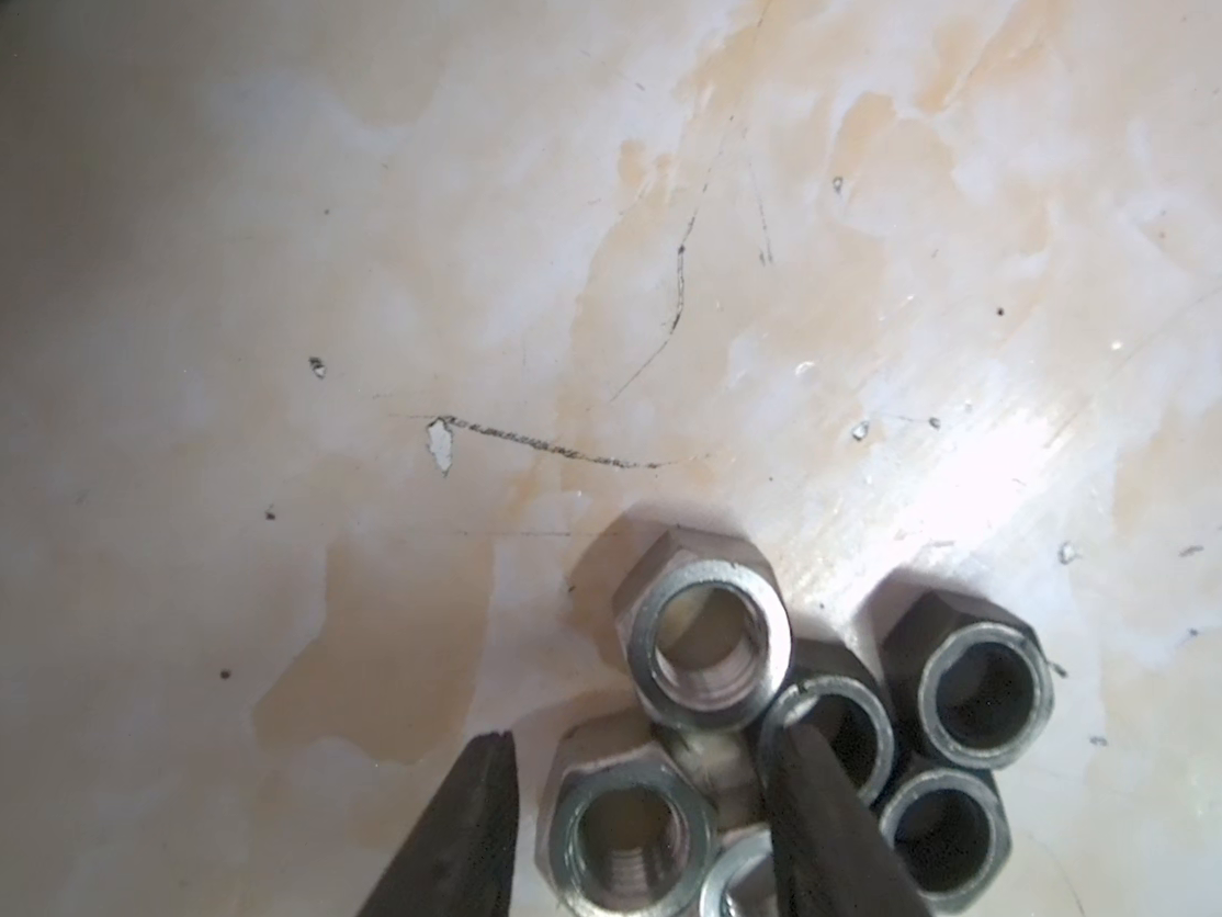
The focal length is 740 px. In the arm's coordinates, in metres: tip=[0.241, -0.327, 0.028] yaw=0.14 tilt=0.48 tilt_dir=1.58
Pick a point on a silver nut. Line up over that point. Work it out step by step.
Silver nut: at (702, 612)
Where the gripper would land: (624, 745)
Gap right in the picture ≈ 0.013 m
Gap up in the picture ≈ 0.014 m
Picture right, in the arm's axes = (cos(yaw), sin(yaw)) = (cos(0.14), sin(0.14)) = (0.990, 0.140)
Picture up, in the arm's axes = (-sin(yaw), cos(yaw)) = (-0.140, 0.990)
Move = gap right × picture right + gap up × picture up = 0.013 × (0.990, 0.140) + 0.014 × (-0.140, 0.990) = (0.011, 0.016) m
Goal = tip + move = (0.241, -0.327) + (0.011, 0.016) = (0.252, -0.311) m
Distance to move = √(0.011² + 0.016²) = 0.019 m
Lined up to begin with (within 0.02 m)? 0.019 < 0.02, so yes
